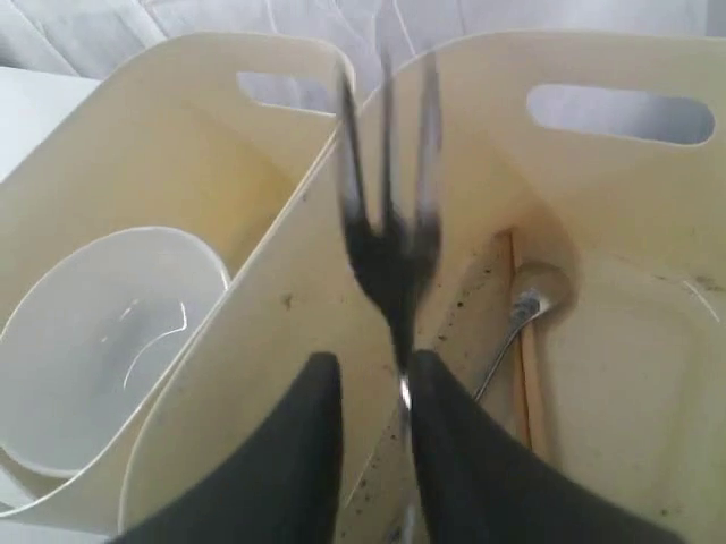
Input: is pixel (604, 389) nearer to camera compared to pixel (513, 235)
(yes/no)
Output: Yes.
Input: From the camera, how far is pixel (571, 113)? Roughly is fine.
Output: 383 mm.
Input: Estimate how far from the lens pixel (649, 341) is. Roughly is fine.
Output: 277 mm.
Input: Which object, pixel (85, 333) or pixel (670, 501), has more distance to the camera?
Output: Pixel (85, 333).
